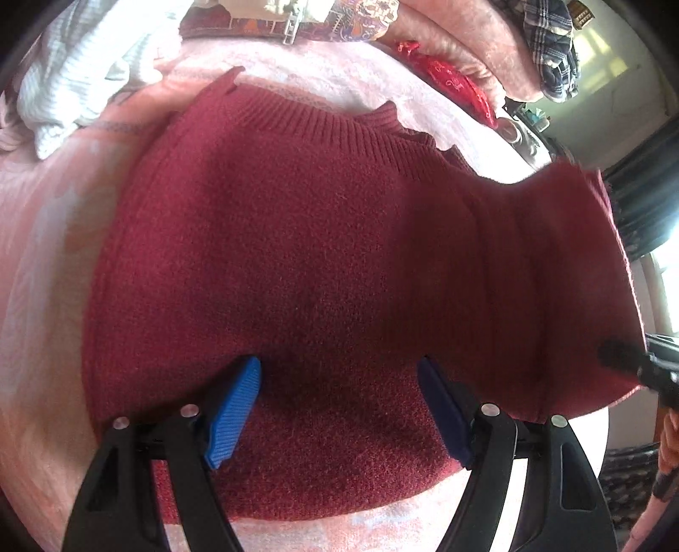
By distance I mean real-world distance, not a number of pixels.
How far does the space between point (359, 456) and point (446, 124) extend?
44.1 centimetres

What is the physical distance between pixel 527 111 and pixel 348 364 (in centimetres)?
203.4

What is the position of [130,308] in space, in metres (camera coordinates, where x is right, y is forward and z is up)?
(-0.079, 0.076, -0.007)

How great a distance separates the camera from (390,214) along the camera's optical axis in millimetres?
153

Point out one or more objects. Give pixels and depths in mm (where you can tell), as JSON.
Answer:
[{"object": "patterned fabric", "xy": [339, 21]}, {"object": "white striped garment", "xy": [71, 71]}, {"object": "plaid cloth", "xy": [551, 43]}, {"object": "pink blanket", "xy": [38, 263]}, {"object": "dark red knitted sweater", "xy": [306, 254], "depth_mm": 124}]

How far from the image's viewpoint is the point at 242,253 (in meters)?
0.111

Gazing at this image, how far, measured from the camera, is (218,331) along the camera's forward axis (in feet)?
0.323

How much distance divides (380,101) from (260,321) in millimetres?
309

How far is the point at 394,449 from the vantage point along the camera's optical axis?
0.351 ft

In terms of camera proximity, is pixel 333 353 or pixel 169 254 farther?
pixel 333 353

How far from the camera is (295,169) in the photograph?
0.451 feet

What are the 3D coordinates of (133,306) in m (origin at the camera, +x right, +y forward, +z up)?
(-0.078, 0.077, -0.006)

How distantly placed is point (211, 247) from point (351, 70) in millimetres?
353

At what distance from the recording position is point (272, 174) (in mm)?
130

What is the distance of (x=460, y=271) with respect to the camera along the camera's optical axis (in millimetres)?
159

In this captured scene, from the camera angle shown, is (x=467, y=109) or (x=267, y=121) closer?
(x=267, y=121)

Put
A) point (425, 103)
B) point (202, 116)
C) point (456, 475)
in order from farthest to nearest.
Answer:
point (425, 103) → point (456, 475) → point (202, 116)

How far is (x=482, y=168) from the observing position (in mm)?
322
